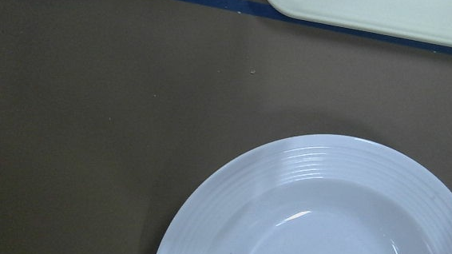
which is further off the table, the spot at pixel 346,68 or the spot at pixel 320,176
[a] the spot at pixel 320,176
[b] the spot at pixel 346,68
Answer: [a]
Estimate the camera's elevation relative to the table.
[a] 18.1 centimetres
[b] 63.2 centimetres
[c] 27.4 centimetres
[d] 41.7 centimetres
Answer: [c]
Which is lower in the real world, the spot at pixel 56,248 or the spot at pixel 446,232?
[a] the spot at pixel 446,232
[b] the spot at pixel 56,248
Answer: [b]
